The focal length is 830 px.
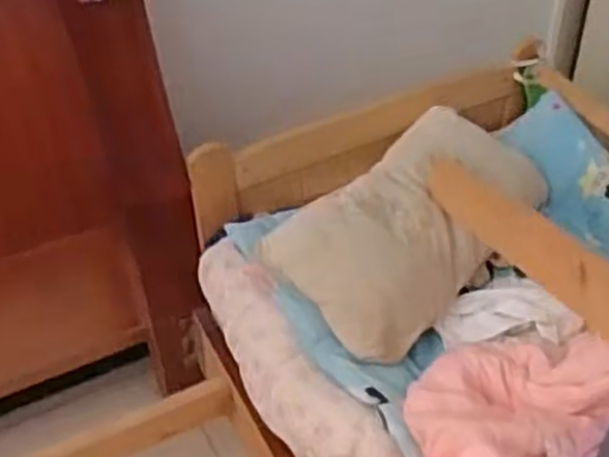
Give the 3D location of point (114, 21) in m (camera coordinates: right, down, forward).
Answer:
(-0.256, -0.280, 1.140)

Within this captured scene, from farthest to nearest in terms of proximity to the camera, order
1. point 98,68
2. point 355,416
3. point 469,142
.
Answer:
1. point 469,142
2. point 98,68
3. point 355,416

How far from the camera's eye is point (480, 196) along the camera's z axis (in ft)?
3.943

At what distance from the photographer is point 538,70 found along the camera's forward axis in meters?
1.414

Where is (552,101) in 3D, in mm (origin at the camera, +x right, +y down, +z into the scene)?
(422, -217, 1402)

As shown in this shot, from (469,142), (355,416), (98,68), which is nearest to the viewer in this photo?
(355,416)

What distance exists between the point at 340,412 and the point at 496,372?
0.218 m

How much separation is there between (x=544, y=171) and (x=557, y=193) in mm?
47

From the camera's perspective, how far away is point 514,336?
117.7cm

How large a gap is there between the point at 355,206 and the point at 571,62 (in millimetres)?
804

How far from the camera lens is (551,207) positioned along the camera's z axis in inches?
53.43

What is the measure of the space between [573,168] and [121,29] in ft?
2.430

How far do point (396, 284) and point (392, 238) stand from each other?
6.3 cm

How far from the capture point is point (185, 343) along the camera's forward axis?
4.797ft

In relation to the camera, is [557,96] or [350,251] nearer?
[350,251]

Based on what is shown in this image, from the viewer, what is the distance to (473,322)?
3.917 ft

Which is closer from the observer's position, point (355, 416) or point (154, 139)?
point (355, 416)

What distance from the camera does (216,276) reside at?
1225mm

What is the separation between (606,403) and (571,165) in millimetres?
464

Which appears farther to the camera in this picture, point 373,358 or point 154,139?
point 154,139

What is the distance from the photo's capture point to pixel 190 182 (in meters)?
1.283

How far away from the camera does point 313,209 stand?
1227mm

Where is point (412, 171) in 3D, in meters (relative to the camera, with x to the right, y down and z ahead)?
(0.166, -0.087, 1.268)
